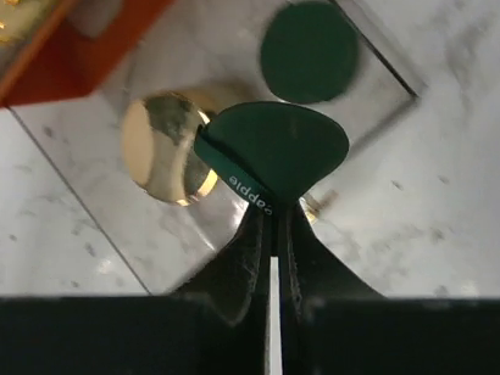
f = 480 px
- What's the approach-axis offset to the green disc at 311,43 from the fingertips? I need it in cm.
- Around 10.6 cm
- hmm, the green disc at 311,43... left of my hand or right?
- Right
